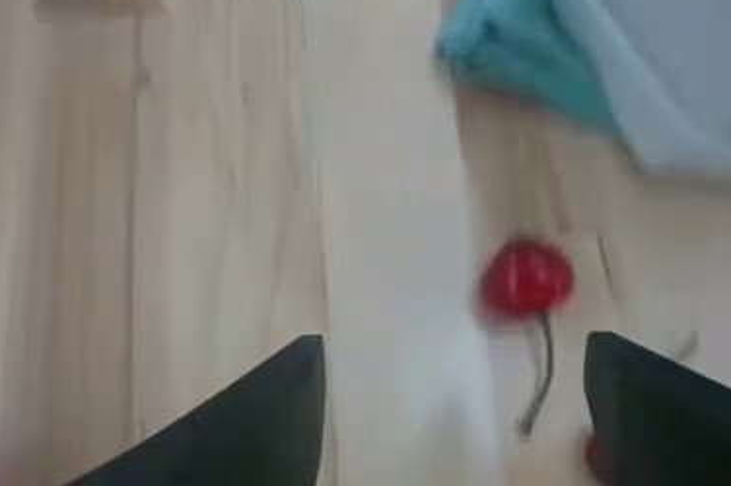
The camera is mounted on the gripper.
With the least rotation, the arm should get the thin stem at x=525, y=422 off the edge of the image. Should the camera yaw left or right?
Left.
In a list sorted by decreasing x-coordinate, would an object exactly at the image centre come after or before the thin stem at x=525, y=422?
After.
